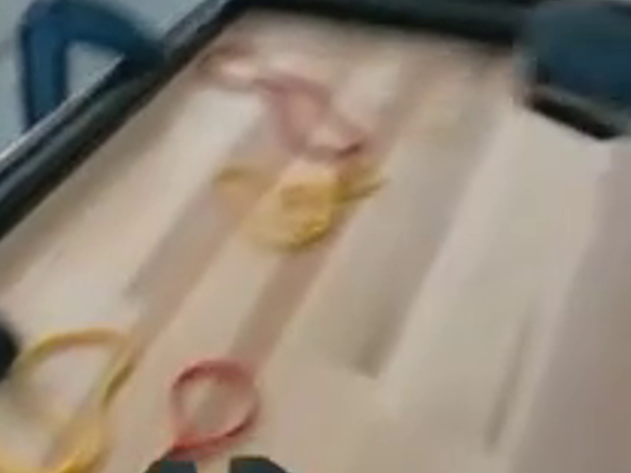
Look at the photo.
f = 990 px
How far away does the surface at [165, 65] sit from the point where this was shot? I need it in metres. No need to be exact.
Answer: Looking through the camera, the surface at [165, 65] is about 0.58 m away.
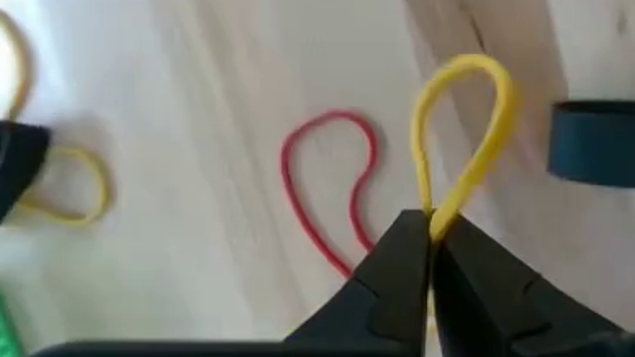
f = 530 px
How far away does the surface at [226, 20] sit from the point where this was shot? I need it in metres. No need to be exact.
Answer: Looking through the camera, the surface at [226, 20] is about 0.19 m away.
